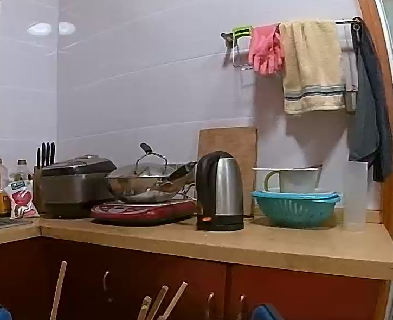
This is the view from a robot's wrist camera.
How much is the distance from the surface at column 101, row 131 to the surface at column 364, row 121? Answer in millimeters. Reply in plain English.
Answer:
1289 mm
What's the depth to the surface at column 101, row 131? Answer in millimeters. Reply in plain English.
Answer:
1744 mm or so.
Distance of the surface at column 14, row 95 from the lens? Answer in millimeters. Reply in plain English.
Answer:
1649 mm.
The surface at column 192, row 274 — depth? Answer in millimeters. Reply in plain English.
Answer:
Roughly 822 mm from the viewpoint.
At what distance from the camera does the surface at column 382, row 188 appear? Answer in millimeters. Reply in plain English.
Answer:
The depth is 1103 mm.
Give me the depth of the surface at column 107, row 115. Answer in millimeters. Reply in plain English.
Answer:
Looks like 1729 mm.
